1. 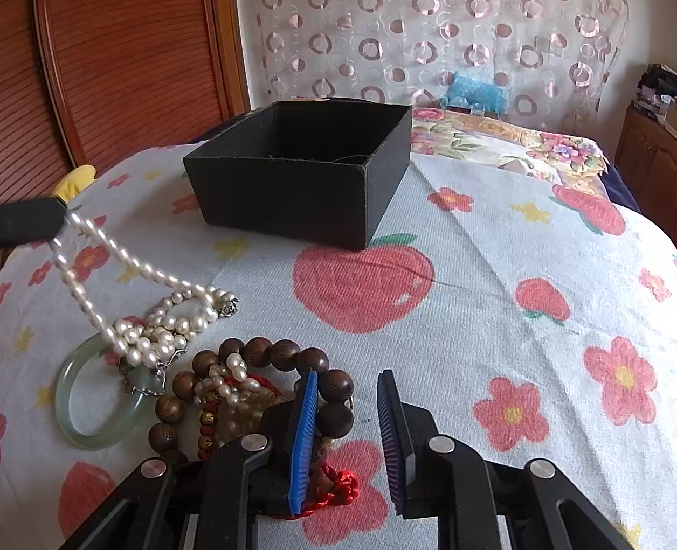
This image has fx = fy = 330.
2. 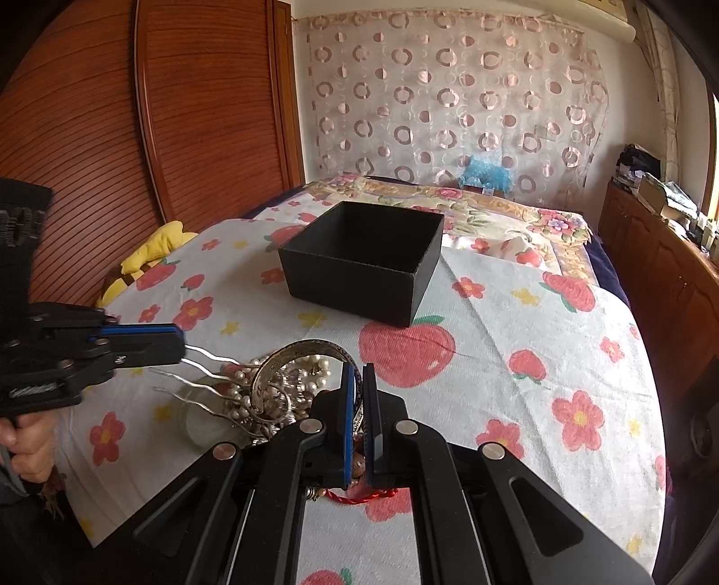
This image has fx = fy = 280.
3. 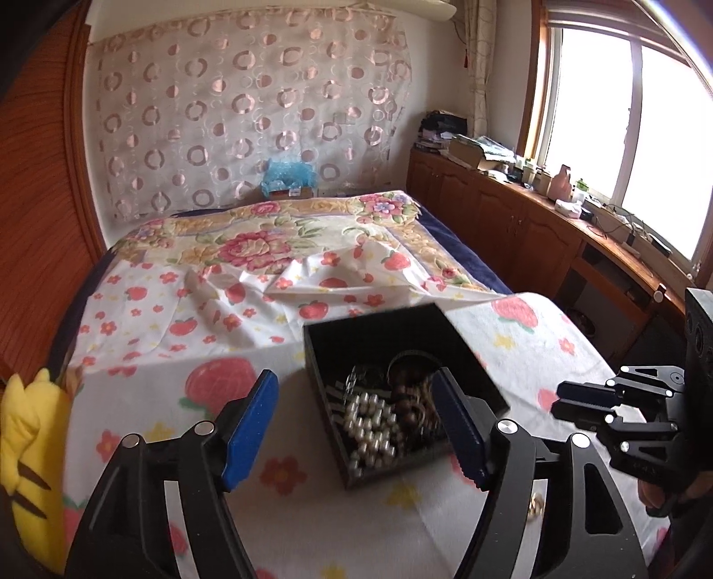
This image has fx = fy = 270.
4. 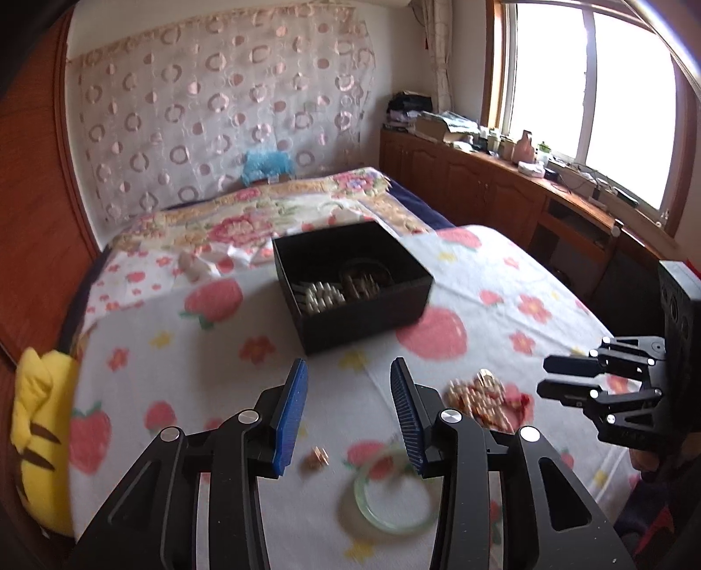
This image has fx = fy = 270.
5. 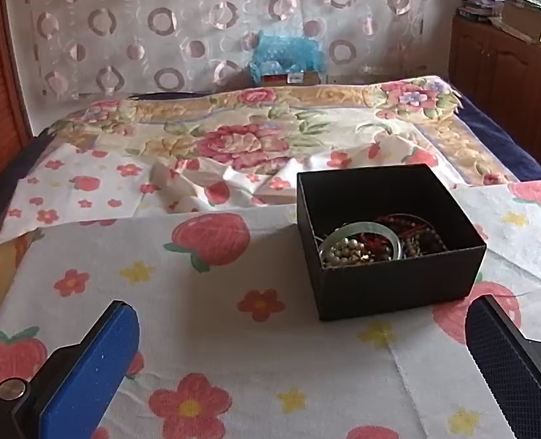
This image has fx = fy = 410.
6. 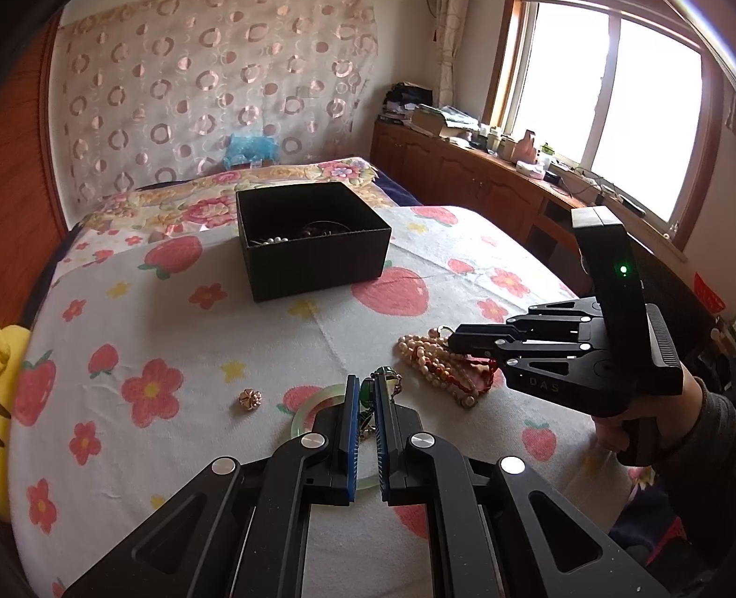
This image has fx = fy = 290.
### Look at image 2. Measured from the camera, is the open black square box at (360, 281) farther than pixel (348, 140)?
No.

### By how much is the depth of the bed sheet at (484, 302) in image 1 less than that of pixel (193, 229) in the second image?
71.5 cm.

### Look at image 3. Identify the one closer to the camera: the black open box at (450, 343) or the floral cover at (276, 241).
The black open box.

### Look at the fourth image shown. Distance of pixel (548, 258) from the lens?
134.0 cm.

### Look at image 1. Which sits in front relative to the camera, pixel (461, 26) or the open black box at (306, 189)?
The open black box at (306, 189).

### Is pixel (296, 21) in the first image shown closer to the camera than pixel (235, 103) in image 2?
No.

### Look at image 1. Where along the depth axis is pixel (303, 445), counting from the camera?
7.9 cm.

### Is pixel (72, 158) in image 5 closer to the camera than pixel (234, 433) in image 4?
No.

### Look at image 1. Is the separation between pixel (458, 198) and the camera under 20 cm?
No.

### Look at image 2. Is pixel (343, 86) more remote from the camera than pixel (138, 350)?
Yes.

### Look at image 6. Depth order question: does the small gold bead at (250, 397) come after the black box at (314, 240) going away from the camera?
No.

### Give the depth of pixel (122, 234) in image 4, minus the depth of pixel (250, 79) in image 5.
-120.1 cm.

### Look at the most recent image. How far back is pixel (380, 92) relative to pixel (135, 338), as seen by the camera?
166.1 cm.

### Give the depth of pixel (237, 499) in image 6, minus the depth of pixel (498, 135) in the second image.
-144.9 cm.

